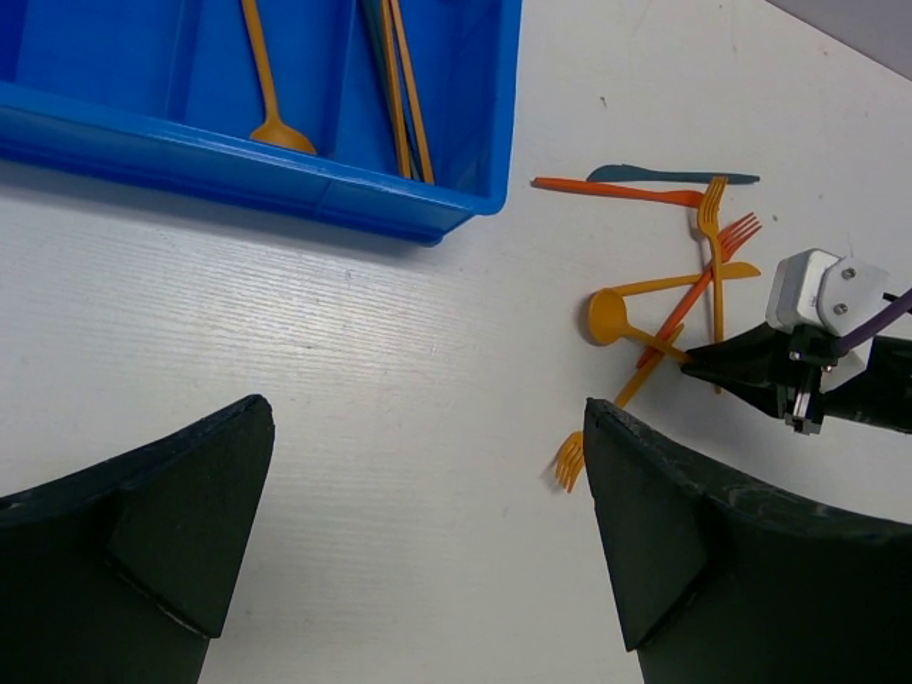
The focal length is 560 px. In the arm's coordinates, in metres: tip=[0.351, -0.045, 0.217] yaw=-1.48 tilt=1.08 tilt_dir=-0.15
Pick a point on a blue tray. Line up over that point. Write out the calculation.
Blue tray: pixel (131, 91)
Going straight down, the gripper lands at: (297, 420)
Offset right in the picture ≈ -0.102 m
Offset up in the picture ≈ 0.181 m
Picture right, in the arm's axes = (cos(yaw), sin(yaw)) = (cos(-1.48), sin(-1.48)) = (0.091, -0.996)
Picture up, in the arm's axes = (-sin(yaw), cos(yaw)) = (0.996, 0.091)
Move = offset right × picture right + offset up × picture up = -0.102 × (0.091, -0.996) + 0.181 × (0.996, 0.091) = (0.171, 0.118) m
New position = tip + move = (0.351, -0.045) + (0.171, 0.118) = (0.522, 0.073) m
Length of the move = √(0.171² + 0.118²) = 0.208 m
Lined up already (within 0.02 m)? 0.208 ≥ 0.02, so no
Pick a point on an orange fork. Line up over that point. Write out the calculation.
Orange fork: pixel (733, 238)
Going straight down, the gripper lands at: (297, 420)
Offset right in the picture ≈ 0.364 m
Offset up in the picture ≈ 0.163 m
Picture right, in the arm's axes = (cos(yaw), sin(yaw)) = (cos(-1.48), sin(-1.48)) = (0.091, -0.996)
Picture up, in the arm's axes = (-sin(yaw), cos(yaw)) = (0.996, 0.091)
Move = offset right × picture right + offset up × picture up = 0.364 × (0.091, -0.996) + 0.163 × (0.996, 0.091) = (0.195, -0.348) m
New position = tip + move = (0.351, -0.045) + (0.195, -0.348) = (0.546, -0.393) m
Length of the move = √(0.195² + (-0.348)²) = 0.399 m
Lined up already (within 0.02 m)? 0.399 ≥ 0.02, so no
